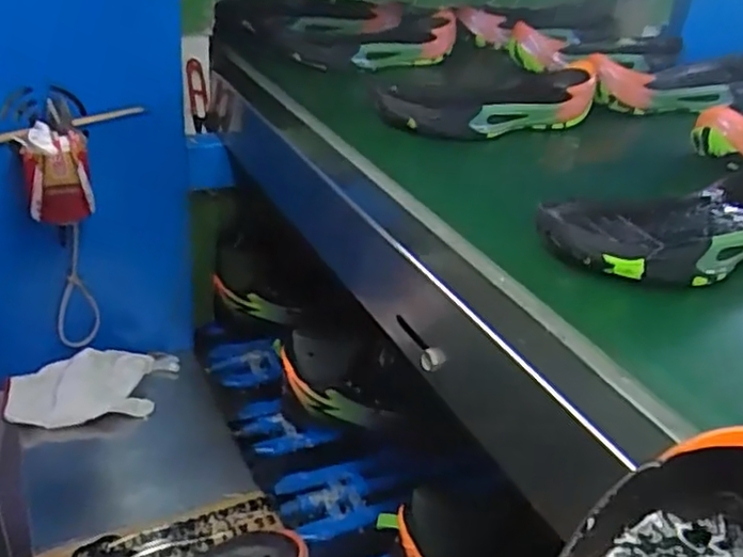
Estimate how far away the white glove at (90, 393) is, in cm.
89.7
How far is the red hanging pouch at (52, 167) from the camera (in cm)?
76.9
